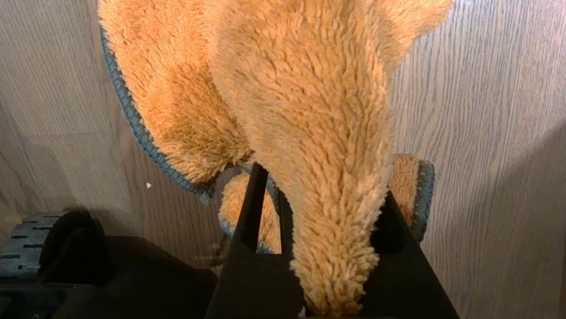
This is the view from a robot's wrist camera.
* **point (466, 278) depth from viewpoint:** 55.4 centimetres
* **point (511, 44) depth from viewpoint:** 40.8 centimetres
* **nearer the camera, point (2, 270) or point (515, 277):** point (2, 270)
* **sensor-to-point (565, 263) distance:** 52.7 centimetres
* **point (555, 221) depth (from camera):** 49.9 centimetres
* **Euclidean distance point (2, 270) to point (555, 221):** 68.7 centimetres
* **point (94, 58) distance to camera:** 44.3 centimetres
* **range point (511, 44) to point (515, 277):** 33.5 centimetres
